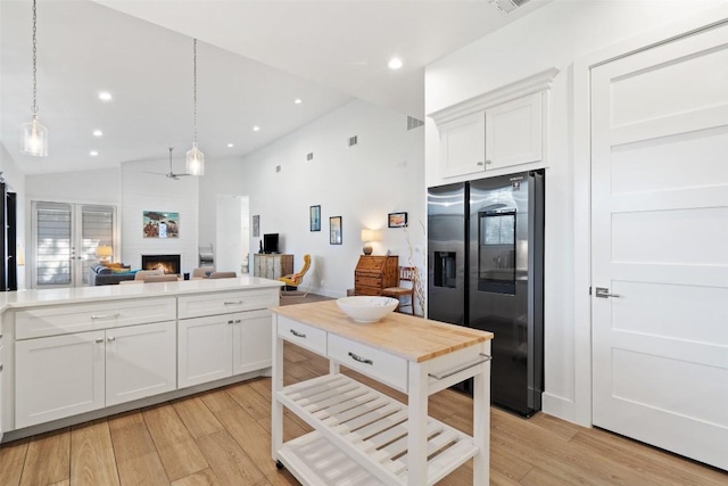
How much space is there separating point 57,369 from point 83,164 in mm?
8624

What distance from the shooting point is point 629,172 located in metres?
2.15

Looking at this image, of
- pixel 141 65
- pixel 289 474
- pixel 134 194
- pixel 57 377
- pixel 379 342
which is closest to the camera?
pixel 379 342

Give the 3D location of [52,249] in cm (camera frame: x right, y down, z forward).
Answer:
(-811, 18, 873)

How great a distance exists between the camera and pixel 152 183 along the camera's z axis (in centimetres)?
978

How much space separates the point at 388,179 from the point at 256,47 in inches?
148

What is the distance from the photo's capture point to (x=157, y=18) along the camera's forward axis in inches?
106

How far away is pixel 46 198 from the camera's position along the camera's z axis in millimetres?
8500

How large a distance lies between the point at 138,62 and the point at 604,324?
5.76 meters

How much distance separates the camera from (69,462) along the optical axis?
75.4 inches

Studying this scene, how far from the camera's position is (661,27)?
2.01 meters

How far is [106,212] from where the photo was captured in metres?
9.38

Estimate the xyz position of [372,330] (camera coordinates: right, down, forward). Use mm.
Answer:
(39, 404, 1544)

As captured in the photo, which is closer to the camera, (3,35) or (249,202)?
(3,35)

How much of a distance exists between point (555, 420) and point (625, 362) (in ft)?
2.07

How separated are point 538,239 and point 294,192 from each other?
24.5ft

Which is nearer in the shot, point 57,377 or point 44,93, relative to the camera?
point 57,377

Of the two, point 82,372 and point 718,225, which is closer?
point 718,225

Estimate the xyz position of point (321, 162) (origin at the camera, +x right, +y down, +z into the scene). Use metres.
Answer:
(-1.04, -1.97, 8.16)

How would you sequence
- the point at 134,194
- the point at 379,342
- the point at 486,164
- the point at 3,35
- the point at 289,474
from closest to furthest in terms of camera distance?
the point at 379,342 < the point at 289,474 < the point at 486,164 < the point at 3,35 < the point at 134,194

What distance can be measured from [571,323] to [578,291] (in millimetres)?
238

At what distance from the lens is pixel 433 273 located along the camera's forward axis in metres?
3.14

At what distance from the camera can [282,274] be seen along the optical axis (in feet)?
29.2
